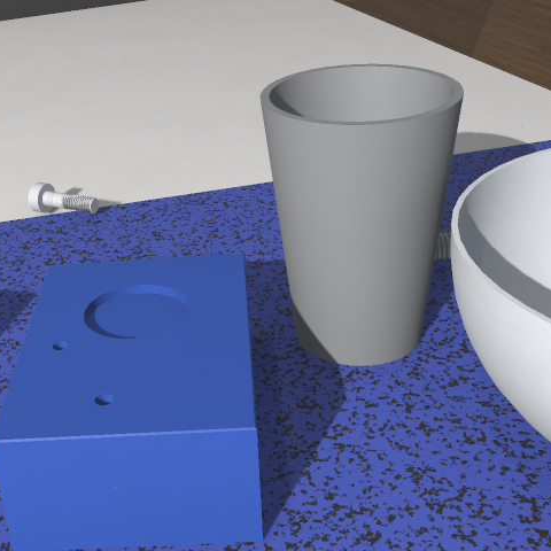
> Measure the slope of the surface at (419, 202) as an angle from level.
84 degrees
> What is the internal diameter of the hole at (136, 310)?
3.5 cm
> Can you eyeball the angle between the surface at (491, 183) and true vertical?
2 degrees
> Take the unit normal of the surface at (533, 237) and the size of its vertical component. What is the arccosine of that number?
67 degrees
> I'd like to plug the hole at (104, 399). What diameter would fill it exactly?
0.5 cm
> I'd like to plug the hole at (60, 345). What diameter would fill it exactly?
0.5 cm
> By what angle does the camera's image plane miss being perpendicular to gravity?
62 degrees
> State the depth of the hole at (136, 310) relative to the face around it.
0.3 cm
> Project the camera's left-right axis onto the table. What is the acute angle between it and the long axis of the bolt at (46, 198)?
24 degrees
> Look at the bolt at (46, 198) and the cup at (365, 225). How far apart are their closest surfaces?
13.9 cm
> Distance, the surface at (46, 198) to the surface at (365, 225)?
21.5 cm
